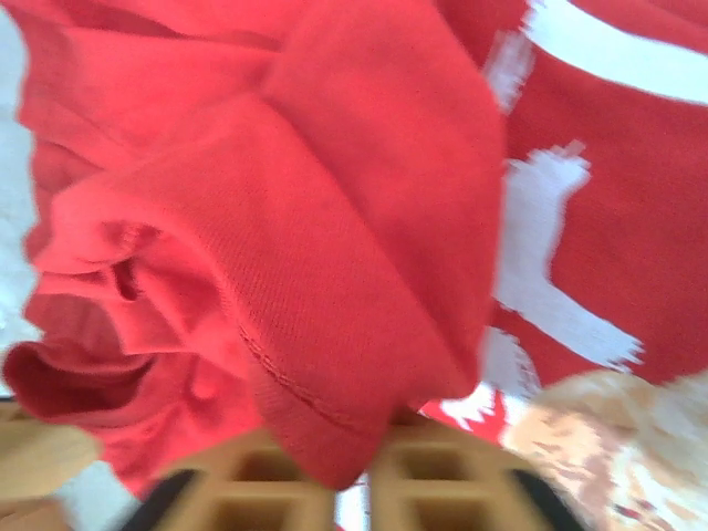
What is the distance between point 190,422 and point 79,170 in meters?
0.119

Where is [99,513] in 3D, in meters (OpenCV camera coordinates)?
(-0.176, 0.175, 0.302)

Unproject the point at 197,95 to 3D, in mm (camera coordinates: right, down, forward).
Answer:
(-53, -58, 149)

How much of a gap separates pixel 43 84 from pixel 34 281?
0.416ft

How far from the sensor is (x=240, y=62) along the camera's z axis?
0.447 feet

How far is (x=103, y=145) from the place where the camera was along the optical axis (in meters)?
0.179

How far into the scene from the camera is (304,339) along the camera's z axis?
0.070m

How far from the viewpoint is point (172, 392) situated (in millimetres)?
182

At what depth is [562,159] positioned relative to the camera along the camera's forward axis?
0.318 ft

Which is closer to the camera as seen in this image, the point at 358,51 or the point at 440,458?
the point at 440,458

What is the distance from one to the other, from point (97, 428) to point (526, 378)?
0.171 m

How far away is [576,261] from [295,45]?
8.7cm

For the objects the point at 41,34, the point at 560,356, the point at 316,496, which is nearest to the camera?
the point at 316,496

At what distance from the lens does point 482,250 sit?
0.327 feet

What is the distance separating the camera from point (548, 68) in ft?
0.310

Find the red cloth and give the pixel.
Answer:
[365, 220]

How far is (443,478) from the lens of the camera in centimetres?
7.4

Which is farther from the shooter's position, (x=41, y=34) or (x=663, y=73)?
(x=41, y=34)
